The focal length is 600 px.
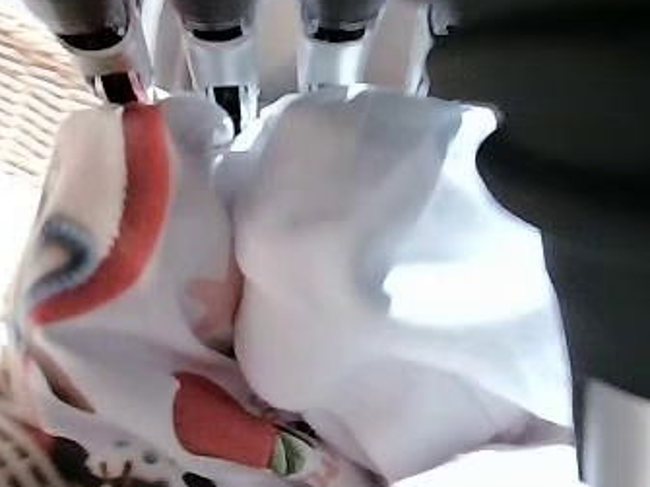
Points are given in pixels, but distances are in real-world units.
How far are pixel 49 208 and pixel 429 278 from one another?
0.071 meters

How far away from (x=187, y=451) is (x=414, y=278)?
51 millimetres

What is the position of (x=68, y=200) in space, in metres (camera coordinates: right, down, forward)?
(-0.047, -0.008, 0.110)

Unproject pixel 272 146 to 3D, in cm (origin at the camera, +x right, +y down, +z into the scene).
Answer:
(-1.0, -1.7, 11.3)

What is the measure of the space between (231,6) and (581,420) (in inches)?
3.31

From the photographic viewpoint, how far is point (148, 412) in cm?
10.7

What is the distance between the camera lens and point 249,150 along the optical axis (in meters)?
0.116

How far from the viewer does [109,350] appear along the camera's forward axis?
107mm

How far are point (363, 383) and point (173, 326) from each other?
0.118 ft

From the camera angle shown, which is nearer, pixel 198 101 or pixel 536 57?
pixel 536 57

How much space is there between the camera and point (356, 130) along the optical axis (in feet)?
0.358

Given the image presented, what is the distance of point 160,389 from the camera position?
0.109 metres

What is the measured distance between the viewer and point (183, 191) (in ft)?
0.350

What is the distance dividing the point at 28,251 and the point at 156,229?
0.029 m

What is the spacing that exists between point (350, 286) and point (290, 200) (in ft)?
0.061

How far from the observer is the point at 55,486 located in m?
0.103

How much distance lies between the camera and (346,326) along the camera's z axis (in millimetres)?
101

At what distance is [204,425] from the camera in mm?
108

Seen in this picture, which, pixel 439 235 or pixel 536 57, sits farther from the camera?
pixel 439 235

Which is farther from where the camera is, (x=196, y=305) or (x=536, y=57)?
(x=196, y=305)

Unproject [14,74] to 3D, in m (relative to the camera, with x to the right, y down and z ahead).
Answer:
(-0.130, -0.071, 0.257)
